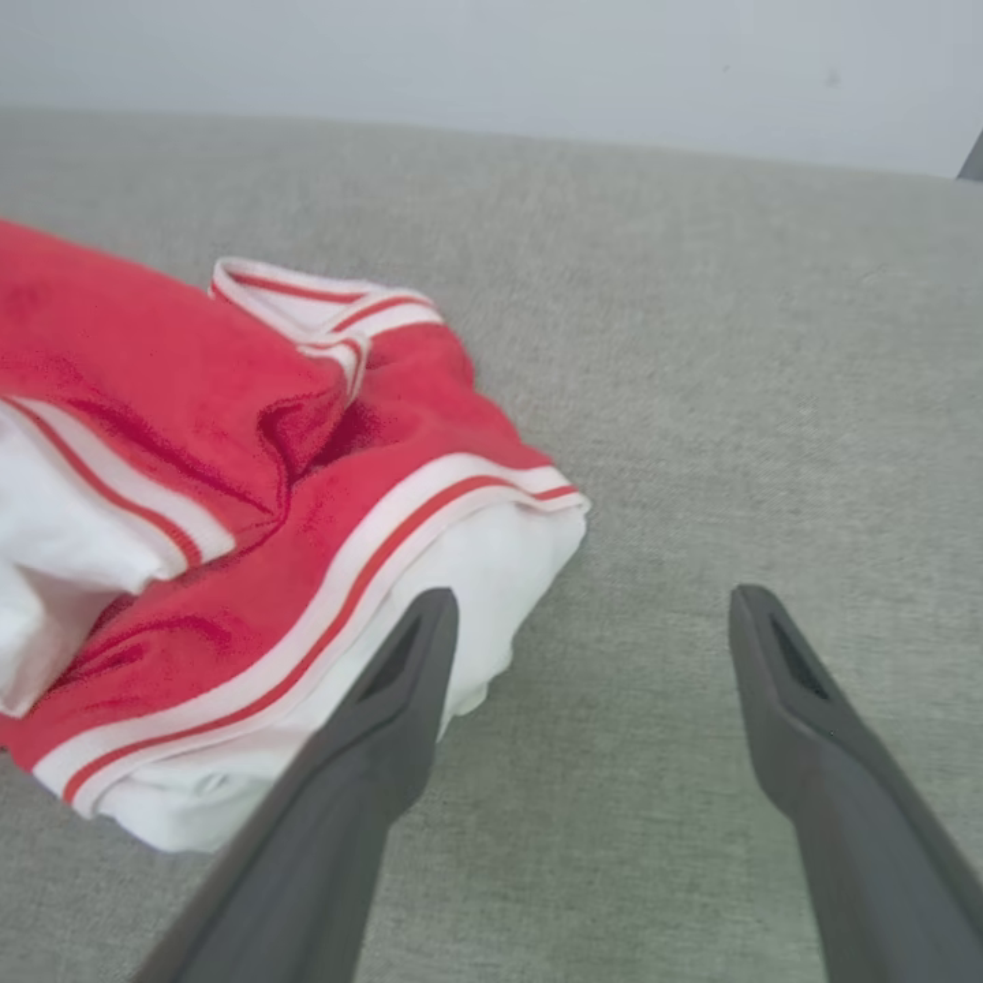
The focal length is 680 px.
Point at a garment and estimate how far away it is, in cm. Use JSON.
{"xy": [169, 462], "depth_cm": 15.3}
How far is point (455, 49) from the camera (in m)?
0.392
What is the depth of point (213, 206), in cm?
25.9
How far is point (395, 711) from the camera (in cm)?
8.1
